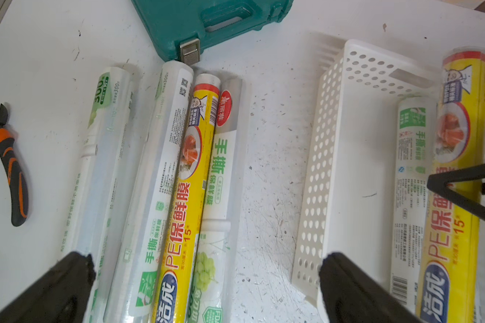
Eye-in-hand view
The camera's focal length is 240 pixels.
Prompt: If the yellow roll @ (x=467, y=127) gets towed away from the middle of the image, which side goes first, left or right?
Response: right

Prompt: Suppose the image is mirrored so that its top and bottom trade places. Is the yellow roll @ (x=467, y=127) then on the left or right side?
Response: right

